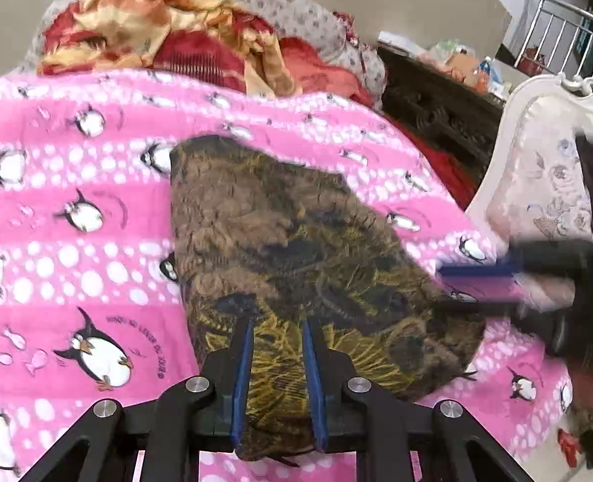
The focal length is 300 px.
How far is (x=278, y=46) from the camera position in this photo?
2.759ft

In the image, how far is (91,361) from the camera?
5.81 inches

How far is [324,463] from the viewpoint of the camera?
0.145 meters

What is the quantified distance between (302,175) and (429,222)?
202 mm

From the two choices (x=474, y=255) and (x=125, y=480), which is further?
(x=474, y=255)

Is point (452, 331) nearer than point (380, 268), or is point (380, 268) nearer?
point (452, 331)

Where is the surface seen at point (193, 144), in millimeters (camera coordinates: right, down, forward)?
(-105, -101, 292)

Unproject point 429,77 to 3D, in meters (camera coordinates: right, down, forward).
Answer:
(0.581, -0.708, 1.094)

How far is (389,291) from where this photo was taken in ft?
0.726

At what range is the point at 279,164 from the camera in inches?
12.87

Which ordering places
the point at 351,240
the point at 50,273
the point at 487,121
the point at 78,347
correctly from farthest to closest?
the point at 487,121 > the point at 351,240 > the point at 50,273 > the point at 78,347

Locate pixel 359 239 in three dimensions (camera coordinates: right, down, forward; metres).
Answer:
(0.055, -0.002, 0.265)

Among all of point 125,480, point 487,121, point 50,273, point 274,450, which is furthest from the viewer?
point 487,121

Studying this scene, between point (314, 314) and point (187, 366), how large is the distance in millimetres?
87

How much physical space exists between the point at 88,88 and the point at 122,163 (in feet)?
0.568

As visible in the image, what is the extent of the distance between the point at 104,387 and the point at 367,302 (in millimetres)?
183

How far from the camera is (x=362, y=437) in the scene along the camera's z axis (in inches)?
2.45

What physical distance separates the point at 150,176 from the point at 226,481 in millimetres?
272

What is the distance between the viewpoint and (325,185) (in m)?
0.339

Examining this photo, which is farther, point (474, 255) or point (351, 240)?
point (474, 255)

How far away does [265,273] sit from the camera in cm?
19.1

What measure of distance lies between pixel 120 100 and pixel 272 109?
0.279 meters

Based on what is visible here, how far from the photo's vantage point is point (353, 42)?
1022 millimetres
